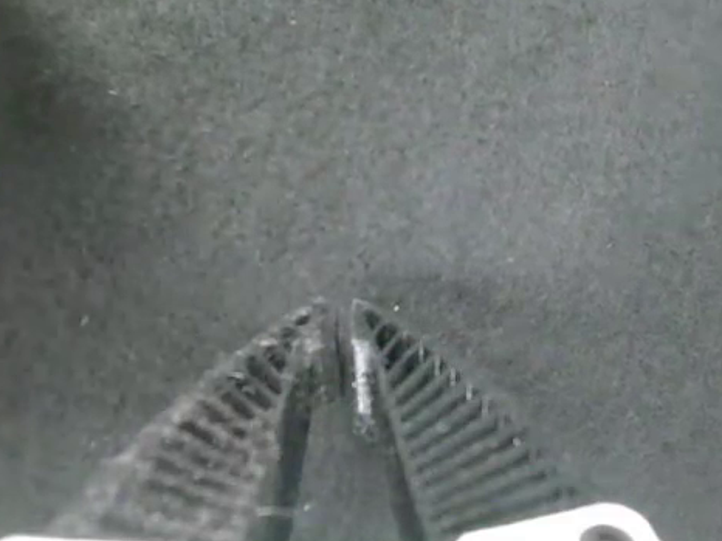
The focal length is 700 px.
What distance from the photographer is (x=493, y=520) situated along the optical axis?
0.088 metres

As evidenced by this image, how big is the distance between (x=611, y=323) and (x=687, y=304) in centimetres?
1.7

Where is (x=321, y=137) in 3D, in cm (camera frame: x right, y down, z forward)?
(-0.8, -2.6, 13.9)

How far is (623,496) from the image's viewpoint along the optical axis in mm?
146

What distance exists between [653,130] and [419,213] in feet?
0.171

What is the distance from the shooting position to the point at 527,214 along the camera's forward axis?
0.465 feet

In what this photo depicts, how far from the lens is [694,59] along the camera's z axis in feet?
0.468

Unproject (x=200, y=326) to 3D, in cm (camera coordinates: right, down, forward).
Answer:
(-3.1, 1.1, 13.9)

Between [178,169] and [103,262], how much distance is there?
0.023 metres

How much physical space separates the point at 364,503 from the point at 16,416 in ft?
0.223

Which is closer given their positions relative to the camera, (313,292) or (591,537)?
(591,537)

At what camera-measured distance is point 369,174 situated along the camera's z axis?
14.0cm

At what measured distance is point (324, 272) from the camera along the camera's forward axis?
14.0cm

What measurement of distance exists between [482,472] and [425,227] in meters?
0.059

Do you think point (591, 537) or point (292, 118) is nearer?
point (591, 537)

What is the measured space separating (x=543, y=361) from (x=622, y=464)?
2.7 cm

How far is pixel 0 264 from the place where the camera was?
0.136m

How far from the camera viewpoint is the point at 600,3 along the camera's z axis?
141mm

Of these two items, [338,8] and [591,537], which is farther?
[338,8]

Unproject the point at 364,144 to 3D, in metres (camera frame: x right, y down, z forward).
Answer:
(0.001, -0.025, 0.139)

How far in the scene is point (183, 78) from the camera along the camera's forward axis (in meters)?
0.137
